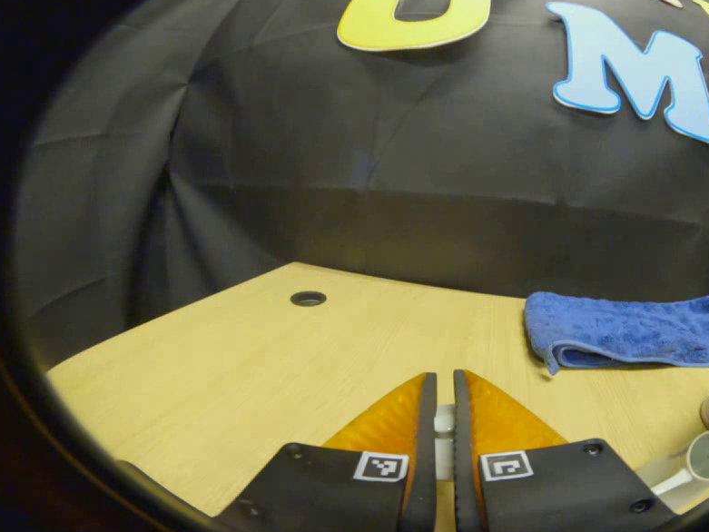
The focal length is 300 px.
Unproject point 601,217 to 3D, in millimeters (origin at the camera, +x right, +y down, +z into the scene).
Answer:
(408, -92, 360)

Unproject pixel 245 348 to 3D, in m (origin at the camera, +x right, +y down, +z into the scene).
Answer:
(-0.140, 0.111, 0.329)

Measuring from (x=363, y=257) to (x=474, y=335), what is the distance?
306 mm

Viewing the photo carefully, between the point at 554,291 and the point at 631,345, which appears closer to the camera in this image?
the point at 631,345

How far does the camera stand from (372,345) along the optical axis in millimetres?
348

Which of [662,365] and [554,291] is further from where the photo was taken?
[554,291]

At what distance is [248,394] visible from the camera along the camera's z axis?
247 mm

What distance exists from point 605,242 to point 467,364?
0.358m

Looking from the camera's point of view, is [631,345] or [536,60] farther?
[536,60]

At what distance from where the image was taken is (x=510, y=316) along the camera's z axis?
414 millimetres

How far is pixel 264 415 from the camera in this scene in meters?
0.221

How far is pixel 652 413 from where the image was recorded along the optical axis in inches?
5.27

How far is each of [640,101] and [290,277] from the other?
2.581 ft

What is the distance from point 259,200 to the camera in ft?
2.213

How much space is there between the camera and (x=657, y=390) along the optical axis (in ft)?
0.520

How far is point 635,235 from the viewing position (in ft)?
1.096

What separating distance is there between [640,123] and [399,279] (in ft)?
1.933
